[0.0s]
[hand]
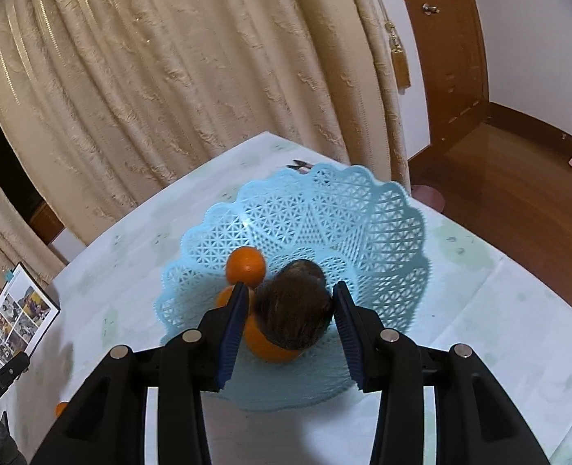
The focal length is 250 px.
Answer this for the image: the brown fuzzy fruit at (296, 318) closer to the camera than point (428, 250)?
Yes
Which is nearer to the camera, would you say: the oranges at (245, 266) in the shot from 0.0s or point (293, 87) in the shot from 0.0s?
The oranges at (245, 266) in the shot from 0.0s
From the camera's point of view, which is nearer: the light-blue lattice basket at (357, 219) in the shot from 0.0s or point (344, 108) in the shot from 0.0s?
The light-blue lattice basket at (357, 219) in the shot from 0.0s
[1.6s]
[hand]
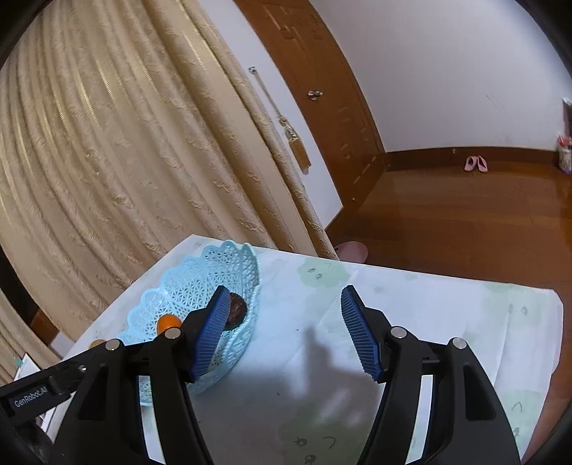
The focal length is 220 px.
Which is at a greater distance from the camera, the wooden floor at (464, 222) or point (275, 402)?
The wooden floor at (464, 222)
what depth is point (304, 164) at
121.4 cm
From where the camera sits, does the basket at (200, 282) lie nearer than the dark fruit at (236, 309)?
No
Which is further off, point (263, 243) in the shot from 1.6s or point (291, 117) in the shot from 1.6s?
Point (291, 117) in the shot from 1.6s
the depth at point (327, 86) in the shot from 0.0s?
72.6 cm
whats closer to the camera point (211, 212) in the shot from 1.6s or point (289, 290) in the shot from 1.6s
Point (289, 290) in the shot from 1.6s
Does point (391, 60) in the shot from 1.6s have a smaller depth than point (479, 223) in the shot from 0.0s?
No
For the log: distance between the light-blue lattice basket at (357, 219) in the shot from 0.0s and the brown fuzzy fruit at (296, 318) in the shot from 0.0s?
13.9 cm
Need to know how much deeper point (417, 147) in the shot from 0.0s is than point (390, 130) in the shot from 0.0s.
37.9 cm
